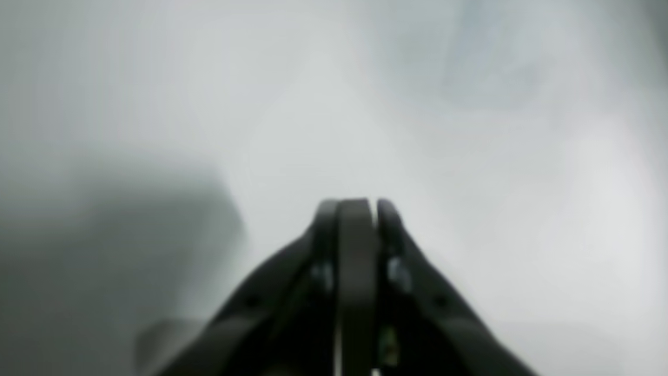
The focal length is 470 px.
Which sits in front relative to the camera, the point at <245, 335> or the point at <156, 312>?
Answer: the point at <245, 335>
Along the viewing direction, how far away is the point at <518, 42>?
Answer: 16.8 cm
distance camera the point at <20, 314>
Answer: 18.8 cm
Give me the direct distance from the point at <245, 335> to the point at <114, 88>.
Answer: 14.6 cm
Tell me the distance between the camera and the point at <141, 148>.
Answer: 18.5 cm
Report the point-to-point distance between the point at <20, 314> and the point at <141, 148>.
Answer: 8.4 cm
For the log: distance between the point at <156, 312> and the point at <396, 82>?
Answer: 12.5 cm
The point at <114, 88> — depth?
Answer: 18.8 cm
